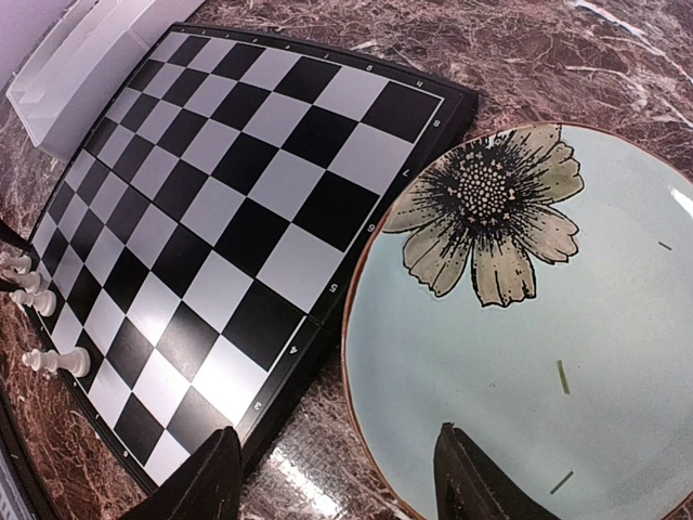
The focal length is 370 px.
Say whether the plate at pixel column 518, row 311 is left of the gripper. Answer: No.
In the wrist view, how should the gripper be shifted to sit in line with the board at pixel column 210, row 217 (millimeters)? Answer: 69 millimetres to the left, 25 millimetres up.
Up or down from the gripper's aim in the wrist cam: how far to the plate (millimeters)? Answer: 4 millimetres up.
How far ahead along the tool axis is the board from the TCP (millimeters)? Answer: 122 millimetres.
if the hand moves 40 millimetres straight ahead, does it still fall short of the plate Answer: Yes.
